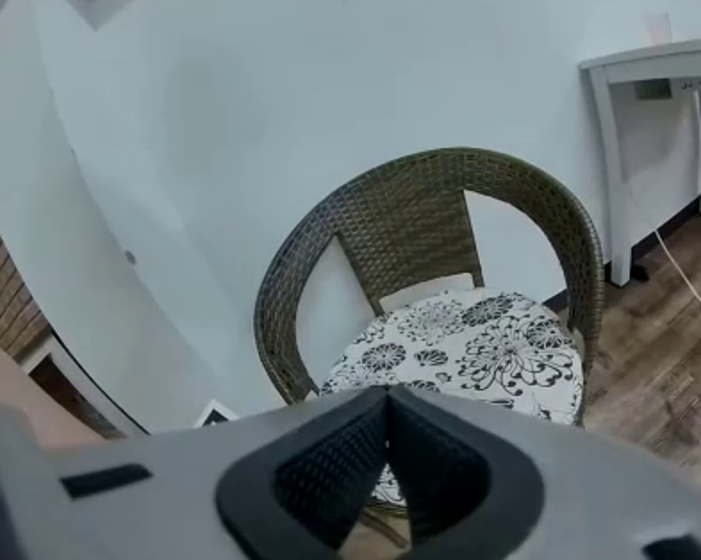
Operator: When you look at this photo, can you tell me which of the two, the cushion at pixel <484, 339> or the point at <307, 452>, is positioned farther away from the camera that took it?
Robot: The cushion at pixel <484, 339>, it's more distant.
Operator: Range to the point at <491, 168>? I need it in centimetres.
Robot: 40.4cm or so.
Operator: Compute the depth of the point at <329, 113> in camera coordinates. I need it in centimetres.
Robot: Maybe 51.8cm.
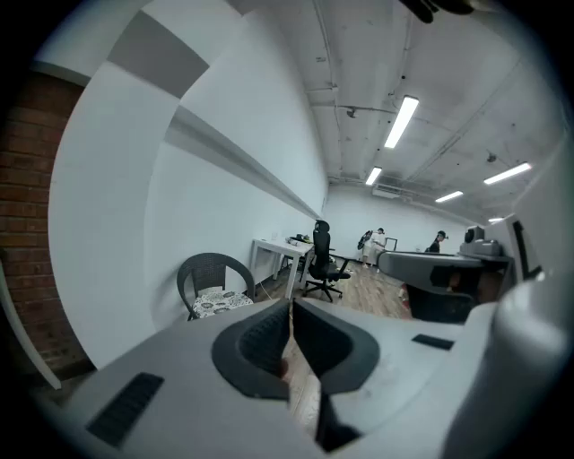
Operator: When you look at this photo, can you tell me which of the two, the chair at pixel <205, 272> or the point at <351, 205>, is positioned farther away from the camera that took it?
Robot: The point at <351, 205>, it's more distant.
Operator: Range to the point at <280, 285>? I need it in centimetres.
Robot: 214.1cm or so.
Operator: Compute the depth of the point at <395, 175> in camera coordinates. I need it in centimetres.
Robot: Maybe 375.7cm.
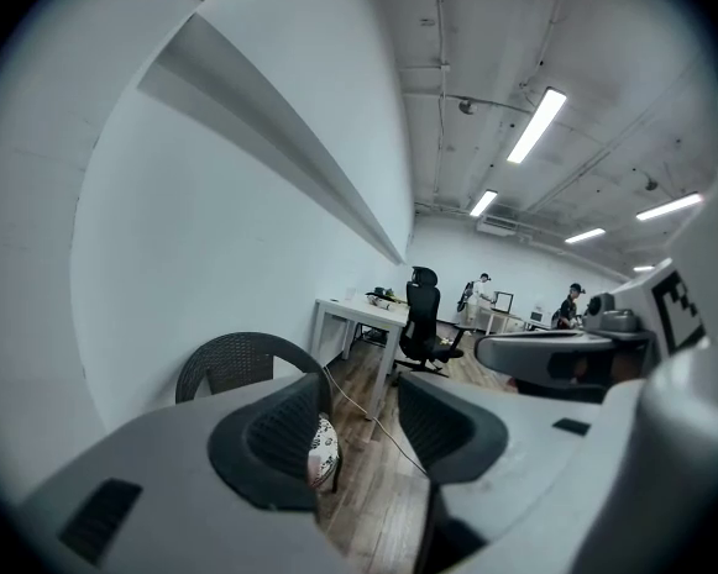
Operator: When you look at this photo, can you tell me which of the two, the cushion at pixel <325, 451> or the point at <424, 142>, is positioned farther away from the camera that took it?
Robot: The point at <424, 142>, it's more distant.
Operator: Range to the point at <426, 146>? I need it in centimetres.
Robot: 244.7cm or so.
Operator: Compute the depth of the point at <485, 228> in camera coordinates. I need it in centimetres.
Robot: Maybe 438.1cm.
